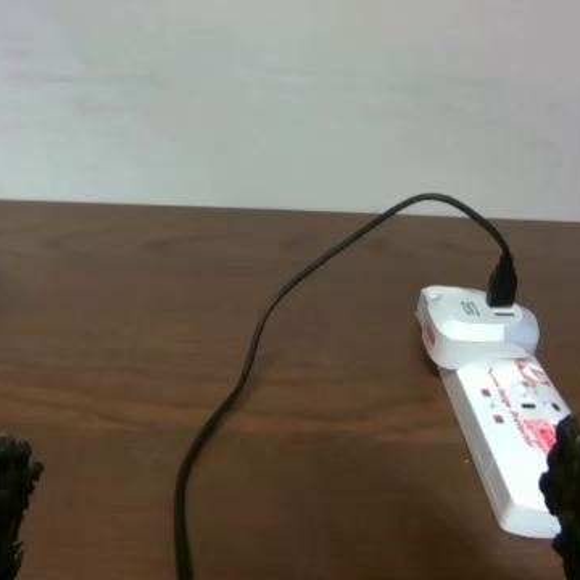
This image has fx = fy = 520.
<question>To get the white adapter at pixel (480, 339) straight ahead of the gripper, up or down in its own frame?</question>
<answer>down</answer>
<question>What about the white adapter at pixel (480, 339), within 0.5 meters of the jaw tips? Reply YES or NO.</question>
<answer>YES</answer>
